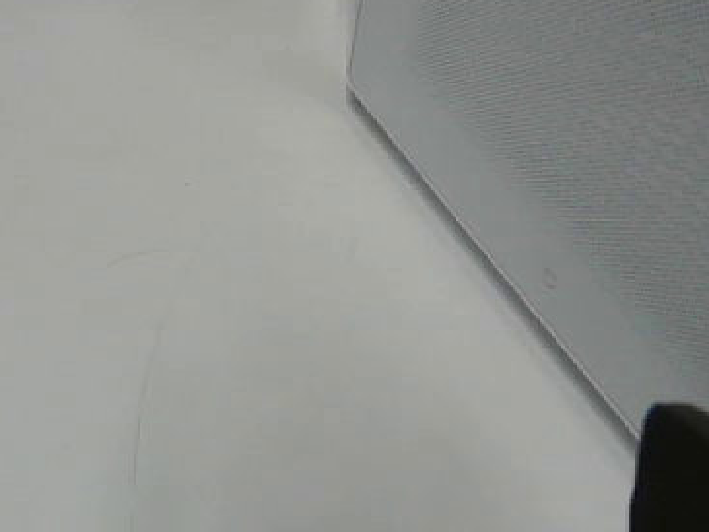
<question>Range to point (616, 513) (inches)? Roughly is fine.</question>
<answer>I'd estimate 16 inches.</answer>
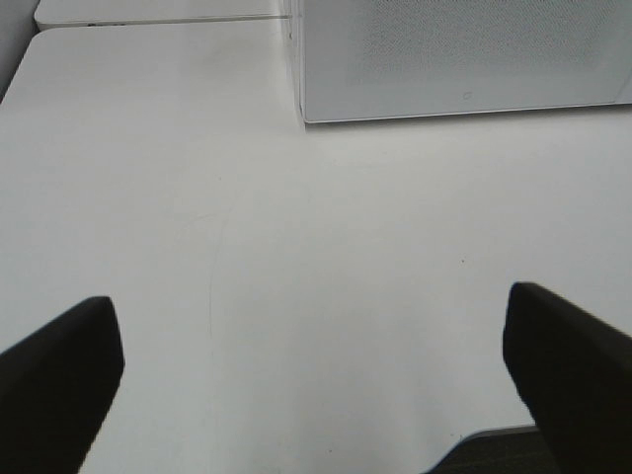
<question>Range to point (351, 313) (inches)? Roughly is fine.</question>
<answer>I'd estimate 16 inches.</answer>
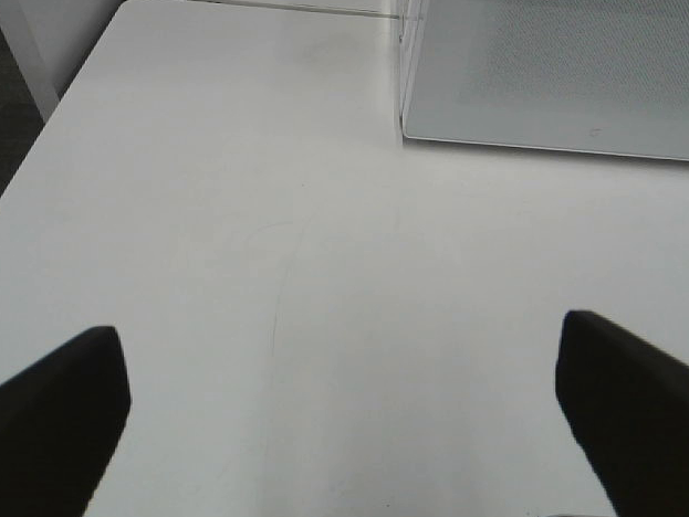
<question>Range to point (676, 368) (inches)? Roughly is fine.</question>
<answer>I'd estimate 4 inches.</answer>
